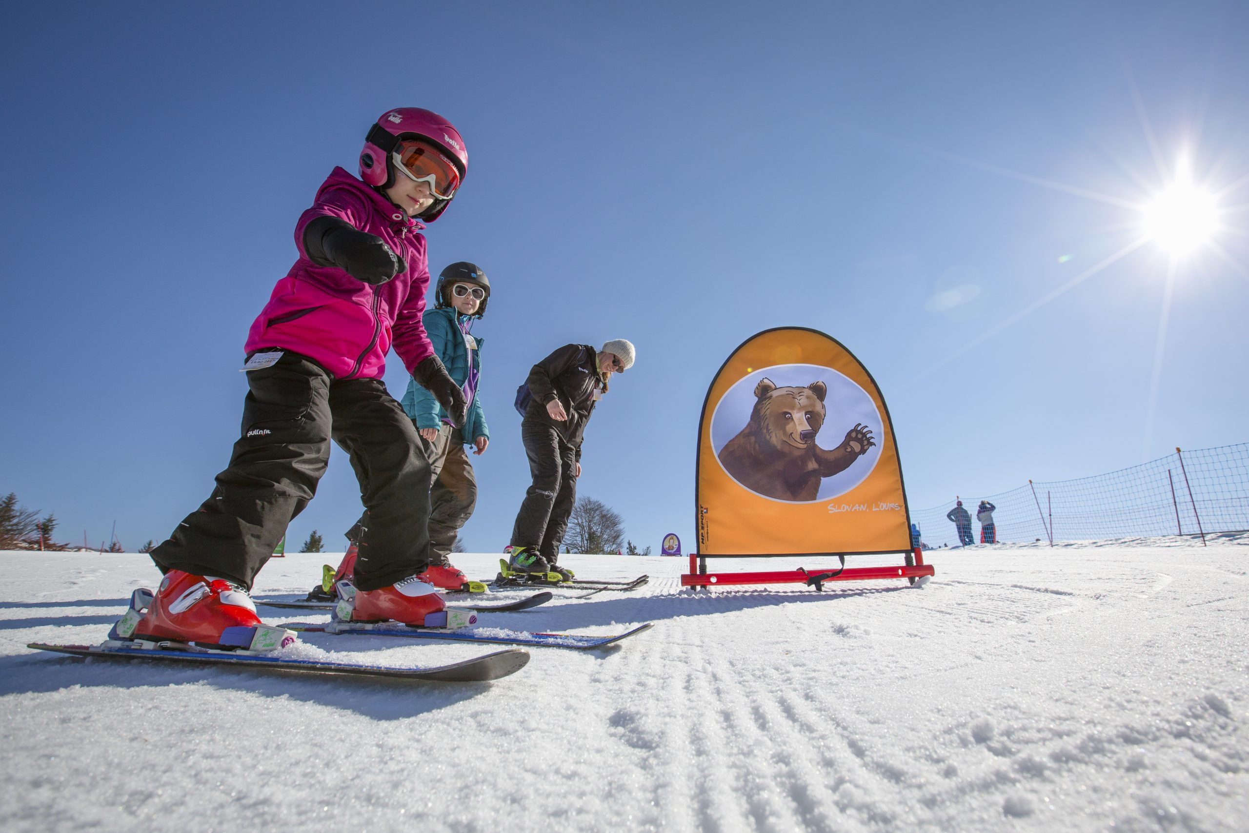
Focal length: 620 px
object length the red ski boot on child near (204, 616):
0.29m
line length the black glove near (351, 250) to the red ski boot on child near (204, 616):
0.73m
the black glove near (351, 250) tip-to-tip length:
0.21m
the red ski boot on child near (204, 616) distance from viewpoint:
1.09m
